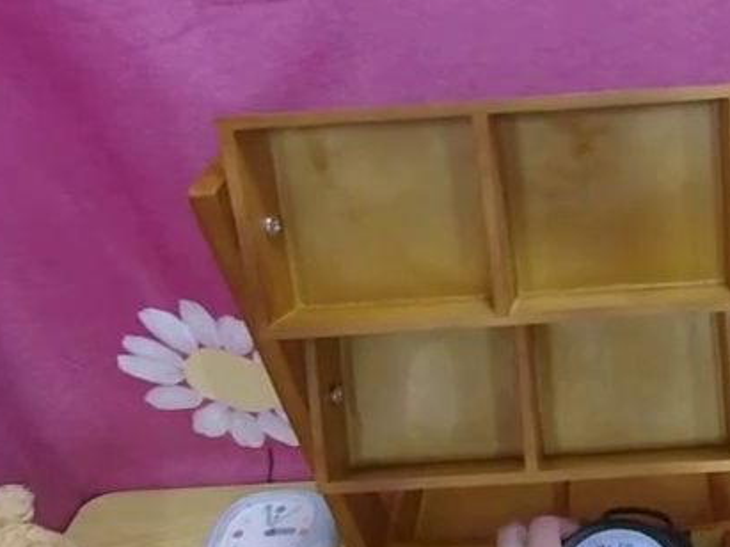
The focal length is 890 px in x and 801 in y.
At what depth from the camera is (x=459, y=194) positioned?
50.4 cm

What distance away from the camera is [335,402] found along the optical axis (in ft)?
1.937

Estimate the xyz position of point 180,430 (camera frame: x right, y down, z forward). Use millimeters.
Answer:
(-153, 151, 840)

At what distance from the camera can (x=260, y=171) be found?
520 millimetres

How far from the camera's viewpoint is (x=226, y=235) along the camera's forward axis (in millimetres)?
490

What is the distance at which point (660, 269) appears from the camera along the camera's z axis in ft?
1.625

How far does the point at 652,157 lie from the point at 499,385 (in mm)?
204

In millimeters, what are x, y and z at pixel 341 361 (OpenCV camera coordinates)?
(-14, 65, 613)

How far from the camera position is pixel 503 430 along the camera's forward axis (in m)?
0.586

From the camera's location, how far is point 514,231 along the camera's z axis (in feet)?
1.667

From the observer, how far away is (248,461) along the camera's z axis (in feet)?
2.792

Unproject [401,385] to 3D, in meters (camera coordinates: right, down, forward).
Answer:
(0.025, 0.083, 0.608)

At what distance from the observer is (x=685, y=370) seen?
0.550 metres
